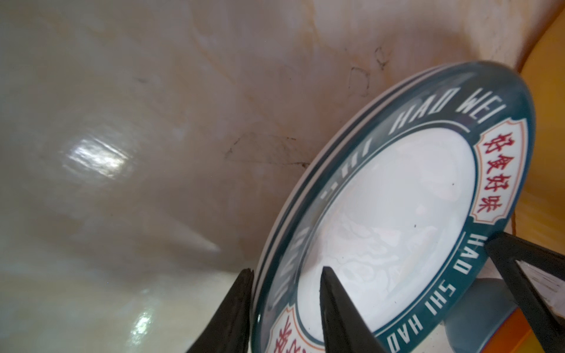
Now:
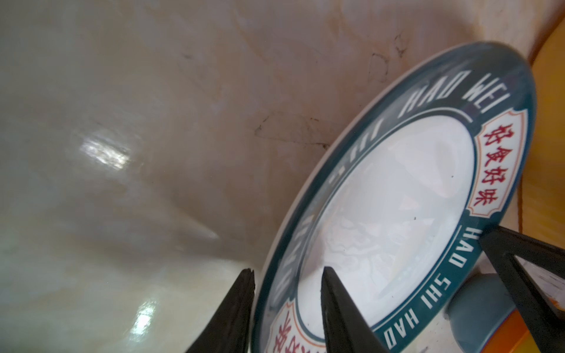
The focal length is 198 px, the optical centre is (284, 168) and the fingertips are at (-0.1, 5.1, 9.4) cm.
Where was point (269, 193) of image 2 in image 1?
[245, 216]
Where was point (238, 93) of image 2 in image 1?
[203, 116]
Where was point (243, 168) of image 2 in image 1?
[215, 193]
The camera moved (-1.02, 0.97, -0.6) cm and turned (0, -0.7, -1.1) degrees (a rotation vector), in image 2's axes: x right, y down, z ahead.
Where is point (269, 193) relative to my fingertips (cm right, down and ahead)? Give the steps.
In image 1: (245, 216)
Lens distortion: small
Without the rotation = (245, 216) rotated by (0, 0.7, 1.1) degrees = (247, 215)
Parallax in x = 247 − 269 = -22 px
Pixels from centre = 247 − 284 = -37 px
Depth = (focal length × move right − pixels from centre × move ahead) / parallax = (198 × (-1.02) − (-37) × (-0.6)) / (-22) = (-201.96 − 22.2) / (-22) = -224.16 / (-22) = 10.2 cm
Right of the camera = (x − centre x) × depth / focal length = (269 − 284) × 10.2 / 198 = -0.8 cm
Down from the camera = (y − centre y) × depth / focal length = (193 − 168) × 10.2 / 198 = 1.3 cm
Offset = (right, down, depth) − fingertips = (-0.8, 1.3, 10.2) − (-0.1, 5.1, 9.4) = (-0.7, -3.8, 0.8) cm
Between the fingers? no
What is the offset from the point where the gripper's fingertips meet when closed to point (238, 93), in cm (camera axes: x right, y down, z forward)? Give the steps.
In image 1: (203, 116)
Lens distortion: small
Without the rotation = (203, 116) rotated by (0, 0.7, 1.1) degrees = (207, 115)
Parallax in x = 207 − 238 = -31 px
Pixels from centre = 207 − 284 = -77 px
Depth = (focal length × move right − pixels from centre × move ahead) / parallax = (198 × (-1.02) − (-77) × (-0.6)) / (-31) = (-201.96 − 46.2) / (-31) = -248.16 / (-31) = 8.0 cm
Right of the camera = (x − centre x) × depth / focal length = (238 − 284) × 8.0 / 198 = -1.9 cm
Down from the camera = (y − centre y) × depth / focal length = (93 − 168) × 8.0 / 198 = -3.0 cm
Offset = (right, down, depth) − fingertips = (-1.9, -3.0, 8.0) − (-0.1, 5.1, 9.4) = (-1.8, -8.1, -1.4) cm
Between the fingers? no
